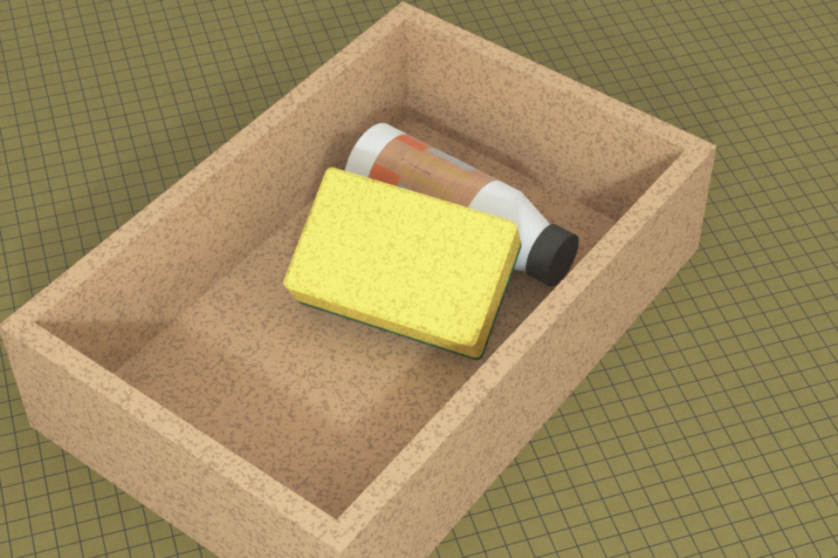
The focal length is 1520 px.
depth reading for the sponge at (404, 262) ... 745mm
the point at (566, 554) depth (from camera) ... 692mm
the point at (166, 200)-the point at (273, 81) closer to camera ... The point at (166, 200)
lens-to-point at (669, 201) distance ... 746mm
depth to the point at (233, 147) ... 768mm
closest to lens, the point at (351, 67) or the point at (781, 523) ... The point at (781, 523)
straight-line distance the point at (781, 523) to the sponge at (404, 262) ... 217mm
